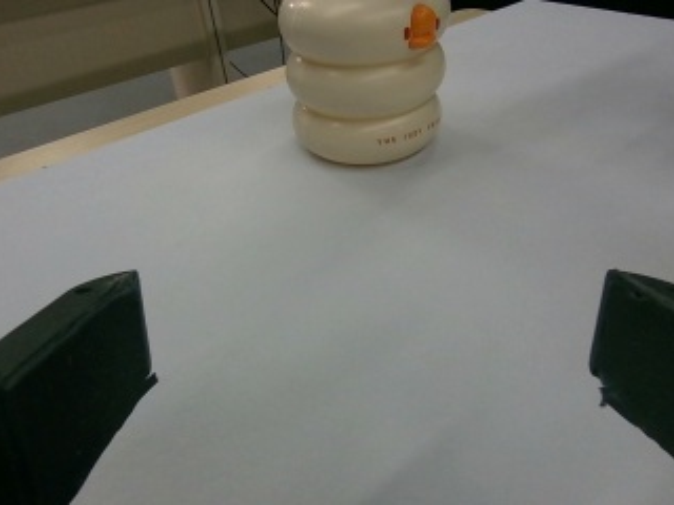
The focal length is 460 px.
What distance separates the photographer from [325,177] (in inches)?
11.70

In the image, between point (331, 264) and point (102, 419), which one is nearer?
point (102, 419)

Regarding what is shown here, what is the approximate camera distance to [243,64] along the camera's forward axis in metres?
1.623

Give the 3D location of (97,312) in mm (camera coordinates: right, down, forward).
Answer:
(-35, 9, 67)

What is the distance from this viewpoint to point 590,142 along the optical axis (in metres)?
0.313

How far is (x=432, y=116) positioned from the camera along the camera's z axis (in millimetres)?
296

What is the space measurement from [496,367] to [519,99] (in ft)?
0.869

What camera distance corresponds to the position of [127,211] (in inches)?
11.08

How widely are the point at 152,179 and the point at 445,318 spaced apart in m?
0.217

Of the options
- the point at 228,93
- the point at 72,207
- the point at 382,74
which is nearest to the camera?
the point at 382,74

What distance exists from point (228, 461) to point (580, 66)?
439mm

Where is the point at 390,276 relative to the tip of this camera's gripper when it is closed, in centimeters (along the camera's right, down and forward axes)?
(1.8, 0.4, 11.2)

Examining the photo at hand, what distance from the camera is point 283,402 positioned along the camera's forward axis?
0.579 ft

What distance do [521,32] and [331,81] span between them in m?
0.341

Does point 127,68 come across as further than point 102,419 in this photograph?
Yes

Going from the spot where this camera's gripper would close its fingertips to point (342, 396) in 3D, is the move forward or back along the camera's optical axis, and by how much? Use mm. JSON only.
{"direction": "forward", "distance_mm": 64}

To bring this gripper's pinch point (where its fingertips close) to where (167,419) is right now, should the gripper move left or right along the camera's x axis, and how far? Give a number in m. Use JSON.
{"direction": "left", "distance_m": 0.073}

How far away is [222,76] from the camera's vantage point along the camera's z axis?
1730mm

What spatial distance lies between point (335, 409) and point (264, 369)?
0.116ft

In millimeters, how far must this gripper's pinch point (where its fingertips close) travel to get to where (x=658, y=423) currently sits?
63

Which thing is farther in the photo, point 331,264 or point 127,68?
point 127,68

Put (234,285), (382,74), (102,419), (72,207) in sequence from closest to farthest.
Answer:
(102,419) → (234,285) → (382,74) → (72,207)

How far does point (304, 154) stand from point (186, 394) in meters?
0.193

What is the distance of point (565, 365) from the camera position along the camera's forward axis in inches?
7.16

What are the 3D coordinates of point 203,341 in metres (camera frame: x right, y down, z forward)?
(-0.059, 0.040, 0.201)

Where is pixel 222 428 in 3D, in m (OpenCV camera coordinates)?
(-0.043, 0.066, 0.170)

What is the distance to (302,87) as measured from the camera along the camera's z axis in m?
0.281
